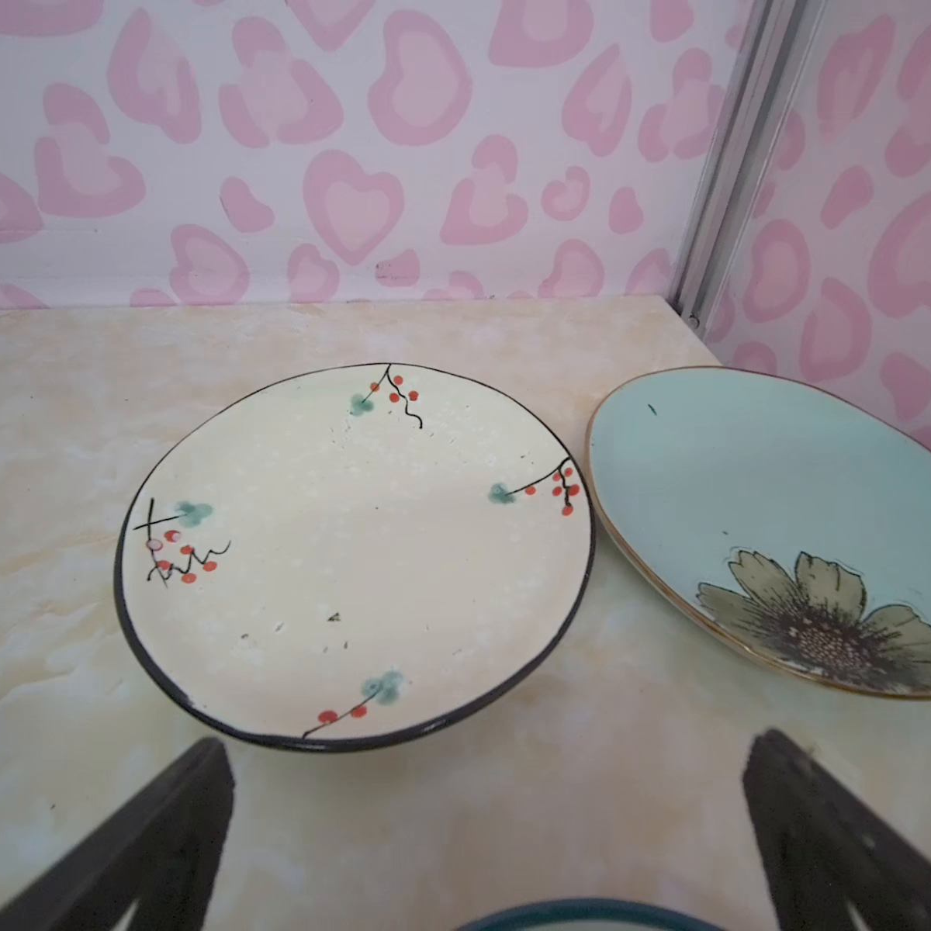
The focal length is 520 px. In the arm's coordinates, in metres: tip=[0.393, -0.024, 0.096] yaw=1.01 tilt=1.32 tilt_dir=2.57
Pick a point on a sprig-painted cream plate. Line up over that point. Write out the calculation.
Sprig-painted cream plate: at (358, 545)
Going straight down, the gripper lands at: (465, 895)
Gap right in the picture ≈ -0.051 m
Gap up in the picture ≈ 0.119 m
Picture right, in the arm's axes = (cos(yaw), sin(yaw)) = (cos(1.01), sin(1.01)) = (0.532, 0.847)
Picture up, in the arm's axes = (-sin(yaw), cos(yaw)) = (-0.847, 0.532)
Move = gap right × picture right + gap up × picture up = -0.051 × (0.532, 0.847) + 0.119 × (-0.847, 0.532) = (-0.128, 0.020) m
New position = tip + move = (0.393, -0.024) + (-0.128, 0.020) = (0.265, -0.004) m
Distance to move = √((-0.128)² + 0.020²) = 0.130 m
Lined up before moving (within 0.02 m)? 0.130 ≥ 0.02, so no
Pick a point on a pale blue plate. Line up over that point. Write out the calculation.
Pale blue plate: at (802, 528)
Going straight down, the gripper lands at: (465, 895)
Gap right in the picture ≈ 0.171 m
Gap up in the picture ≈ 0.144 m
Picture right, in the arm's axes = (cos(yaw), sin(yaw)) = (cos(1.01), sin(1.01)) = (0.532, 0.847)
Picture up, in the arm's axes = (-sin(yaw), cos(yaw)) = (-0.847, 0.532)
Move = gap right × picture right + gap up × picture up = 0.171 × (0.532, 0.847) + 0.144 × (-0.847, 0.532) = (-0.031, 0.221) m
New position = tip + move = (0.393, -0.024) + (-0.031, 0.221) = (0.362, 0.197) m
Distance to move = √((-0.031)² + 0.221²) = 0.223 m
Lined up before moving (within 0.02 m)? 0.223 ≥ 0.02, so no
